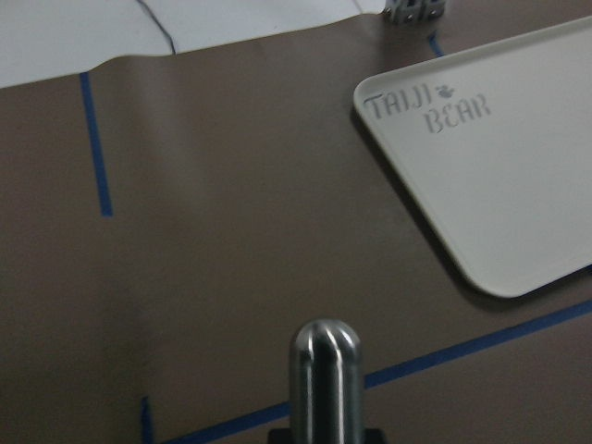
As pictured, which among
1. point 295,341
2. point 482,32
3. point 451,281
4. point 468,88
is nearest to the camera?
point 295,341

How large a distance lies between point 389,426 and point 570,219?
25.1cm

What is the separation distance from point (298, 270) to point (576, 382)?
0.235 m

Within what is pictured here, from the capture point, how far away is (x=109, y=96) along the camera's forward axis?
44.2cm

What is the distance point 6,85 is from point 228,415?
1.322ft

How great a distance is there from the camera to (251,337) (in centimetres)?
34.0

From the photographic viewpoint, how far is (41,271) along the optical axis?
1.177 ft

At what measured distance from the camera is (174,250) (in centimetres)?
37.0

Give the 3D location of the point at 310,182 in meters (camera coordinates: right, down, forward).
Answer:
(0.013, -0.039, 0.404)

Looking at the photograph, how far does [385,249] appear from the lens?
14.86 inches

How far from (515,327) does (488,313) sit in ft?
0.077

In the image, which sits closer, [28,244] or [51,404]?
[51,404]

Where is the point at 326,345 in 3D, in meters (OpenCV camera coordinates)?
(0.008, 0.034, 0.122)

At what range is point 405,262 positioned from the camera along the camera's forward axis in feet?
1.224

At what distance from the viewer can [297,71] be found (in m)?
0.464

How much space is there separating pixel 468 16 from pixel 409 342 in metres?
0.399

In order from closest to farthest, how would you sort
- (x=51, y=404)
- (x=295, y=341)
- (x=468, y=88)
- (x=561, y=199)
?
(x=295, y=341) < (x=51, y=404) < (x=561, y=199) < (x=468, y=88)

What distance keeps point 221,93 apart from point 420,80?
0.213 metres

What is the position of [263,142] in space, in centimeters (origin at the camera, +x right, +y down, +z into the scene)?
(-3.3, -8.0, 42.1)

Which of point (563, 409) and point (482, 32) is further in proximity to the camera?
point (482, 32)

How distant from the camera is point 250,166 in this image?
409mm

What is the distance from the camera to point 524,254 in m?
0.377

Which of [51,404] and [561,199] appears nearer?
[51,404]
